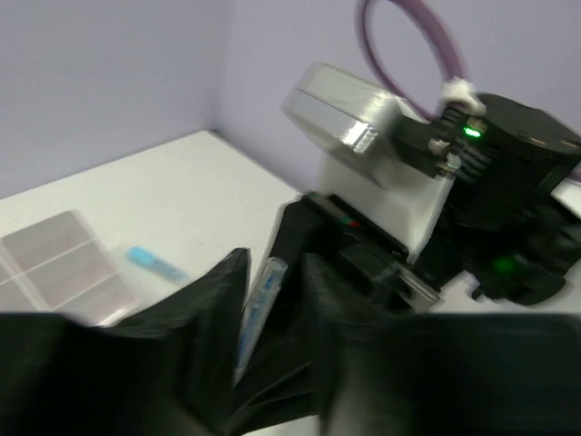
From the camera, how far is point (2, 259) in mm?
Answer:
around 407 mm
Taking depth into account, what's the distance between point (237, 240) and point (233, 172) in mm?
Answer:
around 220 mm
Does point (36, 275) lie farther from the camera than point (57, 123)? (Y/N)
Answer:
N
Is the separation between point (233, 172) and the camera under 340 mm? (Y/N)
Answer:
N
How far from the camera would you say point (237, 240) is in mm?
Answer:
around 690 mm
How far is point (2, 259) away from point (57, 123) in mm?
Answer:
around 321 mm
